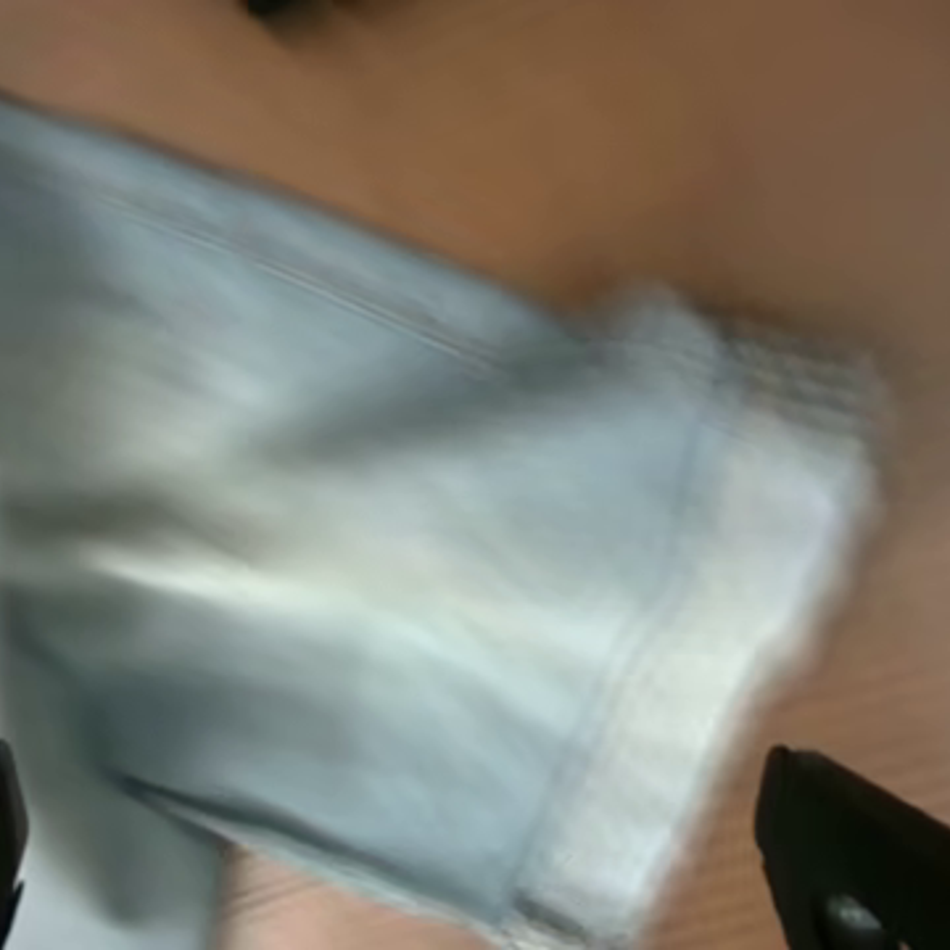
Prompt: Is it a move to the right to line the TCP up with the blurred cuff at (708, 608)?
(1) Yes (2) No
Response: (1) Yes

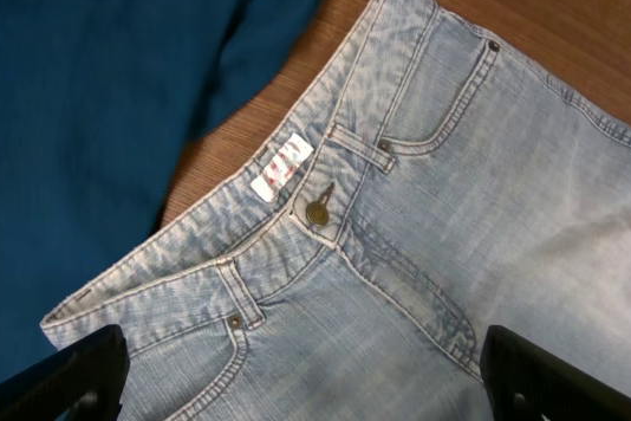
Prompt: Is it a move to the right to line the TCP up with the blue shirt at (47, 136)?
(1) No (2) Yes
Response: (1) No

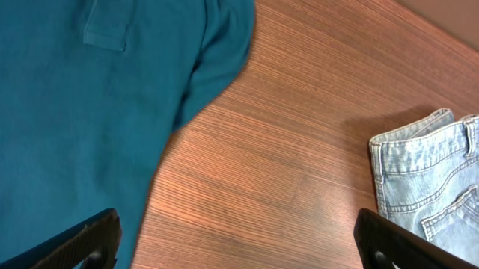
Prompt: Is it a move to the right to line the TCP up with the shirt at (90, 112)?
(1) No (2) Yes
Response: (1) No

